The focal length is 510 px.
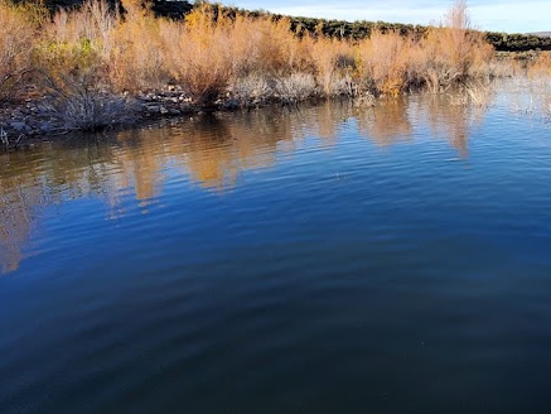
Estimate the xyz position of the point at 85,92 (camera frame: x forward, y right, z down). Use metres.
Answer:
(19.88, -6.54, -4.32)

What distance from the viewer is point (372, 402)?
3907mm

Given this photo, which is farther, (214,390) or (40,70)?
(40,70)

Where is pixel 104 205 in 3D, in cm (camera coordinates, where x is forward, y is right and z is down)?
(998, -282, -17)

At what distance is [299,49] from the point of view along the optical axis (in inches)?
1110

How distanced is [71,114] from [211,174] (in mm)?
10549

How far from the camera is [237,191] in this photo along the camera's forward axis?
989 cm

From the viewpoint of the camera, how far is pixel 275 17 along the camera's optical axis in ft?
162

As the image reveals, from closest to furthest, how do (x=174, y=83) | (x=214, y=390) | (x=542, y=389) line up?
1. (x=542, y=389)
2. (x=214, y=390)
3. (x=174, y=83)

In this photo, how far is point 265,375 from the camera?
14.8ft

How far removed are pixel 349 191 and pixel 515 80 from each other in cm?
2348

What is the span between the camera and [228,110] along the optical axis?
2376 centimetres

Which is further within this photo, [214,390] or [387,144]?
[387,144]

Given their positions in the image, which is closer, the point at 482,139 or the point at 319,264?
the point at 319,264

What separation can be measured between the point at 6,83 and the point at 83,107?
405 cm

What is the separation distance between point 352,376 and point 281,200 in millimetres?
5061

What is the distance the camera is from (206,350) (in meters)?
5.02

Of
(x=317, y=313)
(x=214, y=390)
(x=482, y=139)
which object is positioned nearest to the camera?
(x=214, y=390)

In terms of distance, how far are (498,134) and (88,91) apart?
14808 millimetres

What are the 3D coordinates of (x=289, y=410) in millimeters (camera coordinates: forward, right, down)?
(4024, 168, 1393)

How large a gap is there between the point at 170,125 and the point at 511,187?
14152 mm

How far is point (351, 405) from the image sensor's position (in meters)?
3.92

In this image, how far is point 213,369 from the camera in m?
4.72
